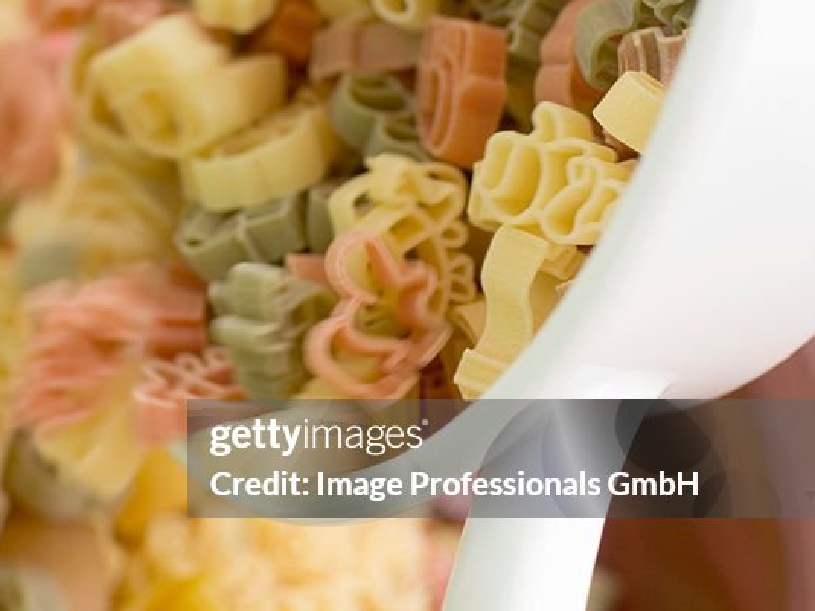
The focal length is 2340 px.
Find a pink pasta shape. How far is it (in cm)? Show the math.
Location: (102, 337)
Endpoints: (15, 398), (192, 281)
Span in the image = sqrt((192 - 15)**2 + (398 - 281)**2) = 212 px
Physical span ~ 2.8 cm
Depth = focal length * physical span / span in the image = 2340 * 2.8 / 212 = 30.9 cm
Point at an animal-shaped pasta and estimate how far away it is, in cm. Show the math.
Location: (549, 180)
Endpoints: (471, 188), (631, 172)
Span in the image = sqrt((631 - 471)**2 + (188 - 172)**2) = 161 px
Physical span ~ 1.8 cm
Depth = focal length * physical span / span in the image = 2340 * 1.8 / 161 = 26.2 cm
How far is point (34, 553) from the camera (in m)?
0.331
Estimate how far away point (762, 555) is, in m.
0.309
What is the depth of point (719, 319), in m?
0.239
